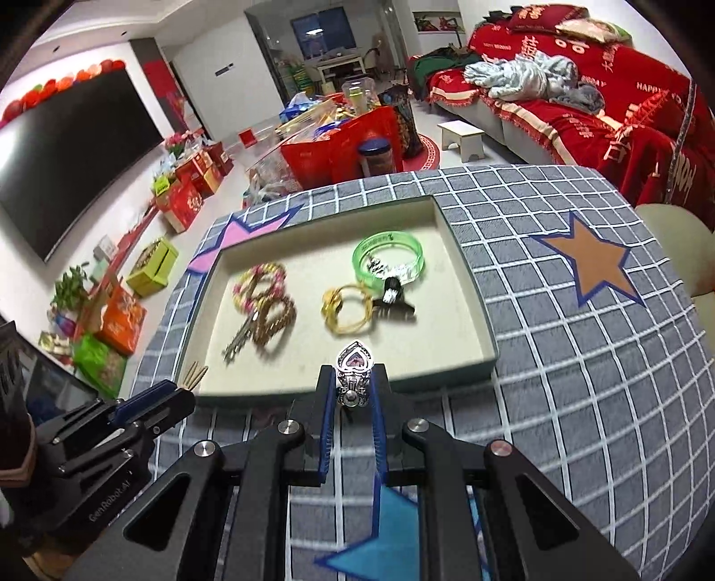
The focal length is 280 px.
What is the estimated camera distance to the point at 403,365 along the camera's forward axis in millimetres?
219

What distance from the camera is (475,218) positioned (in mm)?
303

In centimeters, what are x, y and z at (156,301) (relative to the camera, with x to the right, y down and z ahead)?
(-121.7, -2.6, 141.8)

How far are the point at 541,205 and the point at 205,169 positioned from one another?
267.3 cm

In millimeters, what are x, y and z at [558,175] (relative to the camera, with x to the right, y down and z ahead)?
(342, -213, 315)

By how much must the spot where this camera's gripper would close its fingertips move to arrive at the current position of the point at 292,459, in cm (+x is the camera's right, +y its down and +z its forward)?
(-1.7, 0.6, -6.2)

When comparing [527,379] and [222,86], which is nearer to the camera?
[527,379]

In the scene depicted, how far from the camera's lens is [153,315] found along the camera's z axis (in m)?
1.338

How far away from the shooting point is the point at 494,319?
22.2cm

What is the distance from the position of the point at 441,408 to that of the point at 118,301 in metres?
1.689

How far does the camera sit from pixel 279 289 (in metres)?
0.297

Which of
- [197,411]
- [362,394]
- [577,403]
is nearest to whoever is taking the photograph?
[362,394]

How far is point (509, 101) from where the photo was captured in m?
0.911

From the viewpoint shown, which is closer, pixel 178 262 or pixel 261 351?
pixel 261 351

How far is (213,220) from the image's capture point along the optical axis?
1837mm

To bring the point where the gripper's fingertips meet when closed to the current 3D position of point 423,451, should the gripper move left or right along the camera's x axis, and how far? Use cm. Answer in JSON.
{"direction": "right", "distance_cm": 1.9}

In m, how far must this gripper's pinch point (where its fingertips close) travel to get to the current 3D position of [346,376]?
0.004

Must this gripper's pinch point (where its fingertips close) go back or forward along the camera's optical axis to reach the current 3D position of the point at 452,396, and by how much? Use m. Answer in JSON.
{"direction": "forward", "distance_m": 0.065}

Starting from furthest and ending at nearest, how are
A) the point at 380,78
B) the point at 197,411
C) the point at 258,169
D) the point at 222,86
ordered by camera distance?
the point at 380,78
the point at 222,86
the point at 258,169
the point at 197,411

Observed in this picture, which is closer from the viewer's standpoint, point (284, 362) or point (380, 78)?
point (284, 362)

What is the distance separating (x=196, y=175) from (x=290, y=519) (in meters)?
2.654

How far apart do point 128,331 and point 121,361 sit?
0.179m

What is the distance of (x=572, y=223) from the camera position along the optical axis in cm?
25.7

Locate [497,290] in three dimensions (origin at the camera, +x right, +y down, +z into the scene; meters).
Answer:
(0.141, -0.015, 0.238)

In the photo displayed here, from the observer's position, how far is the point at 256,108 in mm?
3465

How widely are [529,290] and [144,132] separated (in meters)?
3.087

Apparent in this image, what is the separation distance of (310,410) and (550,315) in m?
0.232
